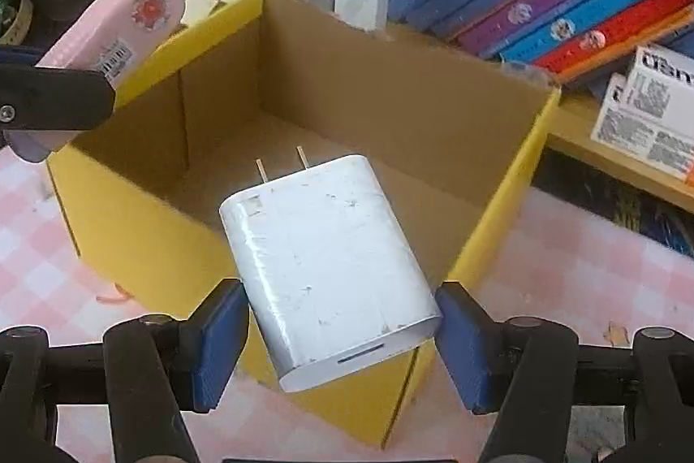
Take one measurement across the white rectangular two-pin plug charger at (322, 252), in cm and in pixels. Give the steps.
Real size ~ 4.9 cm
Edge pixels: (293, 174), (366, 366)
Size in pixels = sqrt((366 - 293)**2 + (366 - 174)**2) = 205 px
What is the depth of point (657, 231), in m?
0.527
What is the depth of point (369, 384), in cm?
26.8
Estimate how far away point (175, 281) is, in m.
0.316
